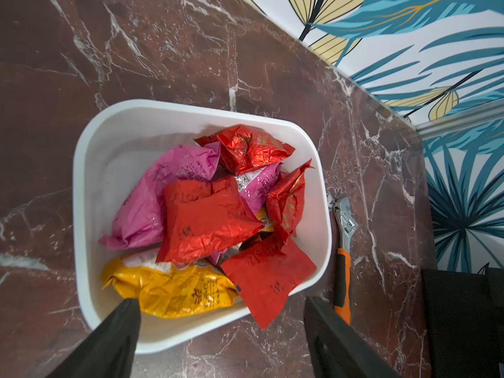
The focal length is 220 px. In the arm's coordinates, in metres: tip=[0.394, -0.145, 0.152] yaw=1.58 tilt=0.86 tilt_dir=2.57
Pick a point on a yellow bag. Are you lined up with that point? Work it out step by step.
Yellow bag: pixel (174, 289)
Going straight down, the gripper lands at: (161, 275)
Offset right in the picture: about 0.010 m
Offset up in the picture: about -0.010 m
Picture right, in the arm's axes = (cos(yaw), sin(yaw)) = (cos(1.58), sin(1.58)) = (-0.009, 1.000)
Picture up, in the arm's axes = (-sin(yaw), cos(yaw)) = (-1.000, -0.009)
Move = offset right * picture right + offset up * picture up = 0.010 * (-0.009, 1.000) + (-0.010) * (-1.000, -0.009) = (0.010, 0.010) m
Goal = tip + move = (0.394, -0.145) + (0.010, 0.010) = (0.404, -0.135) m
Length of the move = sqrt(0.010^2 + 0.010^2) = 0.014 m
Lined up (within 0.02 m)? 0.014 < 0.02, so yes
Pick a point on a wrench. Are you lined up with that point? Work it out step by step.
Wrench: pixel (343, 252)
Going straight down, the gripper lands at: (161, 275)
Offset right in the picture: about 0.300 m
Offset up in the picture: about 0.002 m
Picture right, in the arm's axes = (cos(yaw), sin(yaw)) = (cos(1.58), sin(1.58)) = (-0.009, 1.000)
Picture up, in the arm's axes = (-sin(yaw), cos(yaw)) = (-1.000, -0.009)
Move = offset right * picture right + offset up * picture up = 0.300 * (-0.009, 1.000) + 0.002 * (-1.000, -0.009) = (-0.005, 0.300) m
Goal = tip + move = (0.394, -0.145) + (-0.005, 0.300) = (0.389, 0.155) m
Length of the move = sqrt((-0.005)^2 + 0.300^2) = 0.300 m
Lined up (within 0.02 m)? 0.300 >= 0.02, so no
